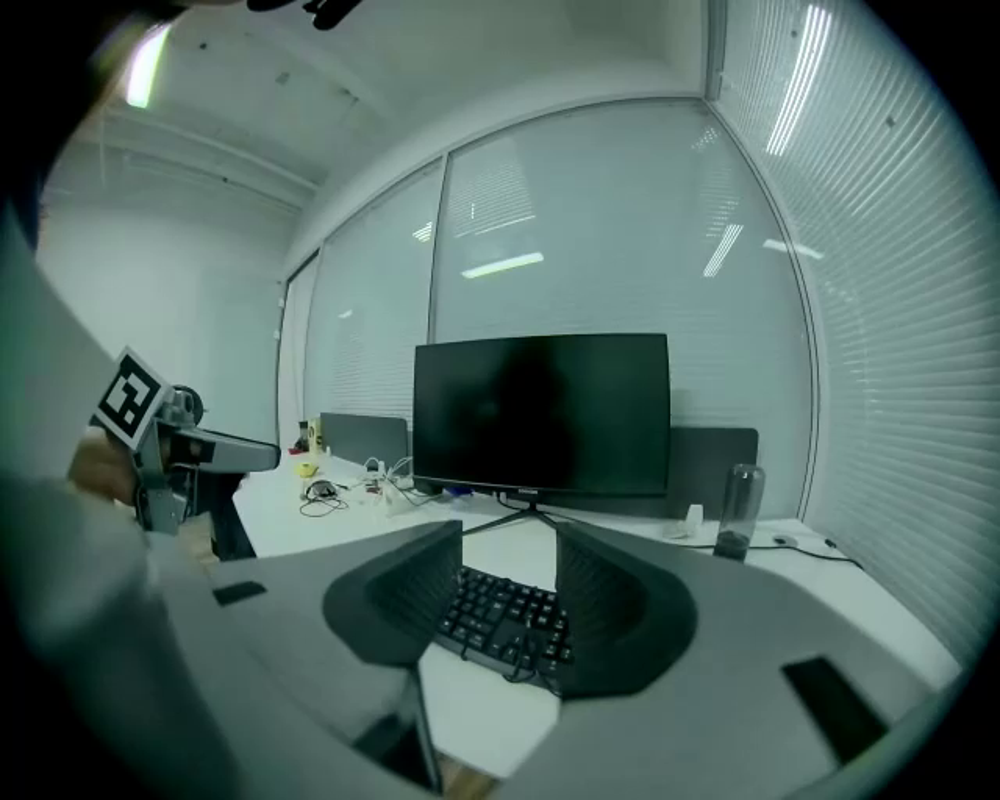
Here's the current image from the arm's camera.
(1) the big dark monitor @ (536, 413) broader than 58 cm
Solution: No.
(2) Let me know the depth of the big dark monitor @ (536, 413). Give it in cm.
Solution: 51.0
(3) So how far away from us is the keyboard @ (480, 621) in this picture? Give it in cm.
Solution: 24.0
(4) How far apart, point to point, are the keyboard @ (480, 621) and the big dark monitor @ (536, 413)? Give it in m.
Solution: 0.389
